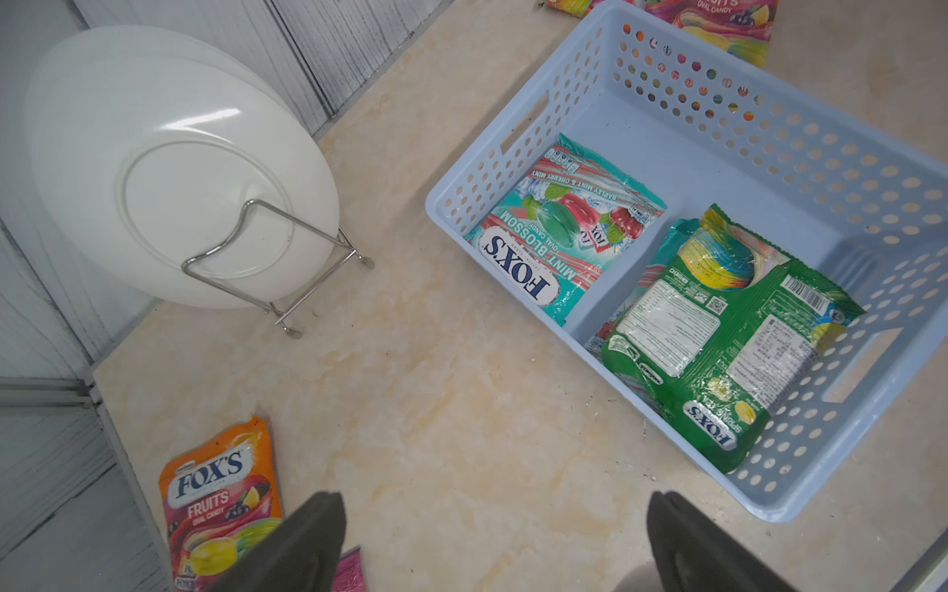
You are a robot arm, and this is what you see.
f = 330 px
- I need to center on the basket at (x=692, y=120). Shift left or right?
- Right.
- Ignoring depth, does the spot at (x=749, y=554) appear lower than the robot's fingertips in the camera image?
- Yes.
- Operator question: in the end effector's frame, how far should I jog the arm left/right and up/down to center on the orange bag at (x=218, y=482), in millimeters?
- Left 272 mm; down 208 mm.
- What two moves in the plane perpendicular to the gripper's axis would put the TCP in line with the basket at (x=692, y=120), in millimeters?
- Right 199 mm; up 100 mm.
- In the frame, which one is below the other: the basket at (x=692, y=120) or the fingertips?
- The fingertips.
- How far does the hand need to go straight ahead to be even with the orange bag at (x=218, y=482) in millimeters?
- About 166 mm.
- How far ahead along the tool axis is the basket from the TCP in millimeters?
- About 299 mm.
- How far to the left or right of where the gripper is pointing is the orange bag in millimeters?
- Left 272 mm.
